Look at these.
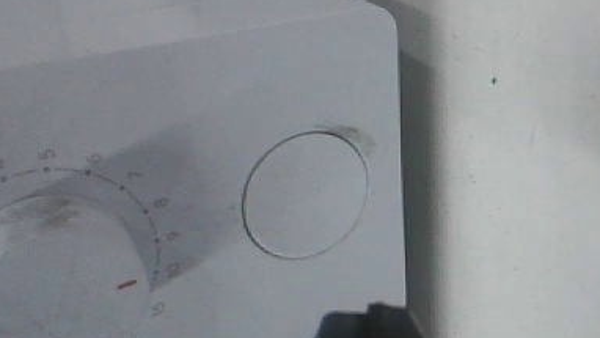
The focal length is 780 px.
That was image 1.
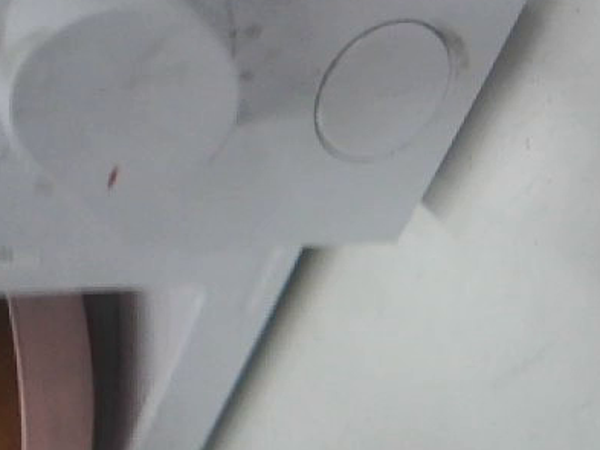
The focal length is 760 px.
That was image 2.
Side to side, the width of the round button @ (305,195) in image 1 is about 1.4 inches.
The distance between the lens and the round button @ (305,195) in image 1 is 8.1 inches.
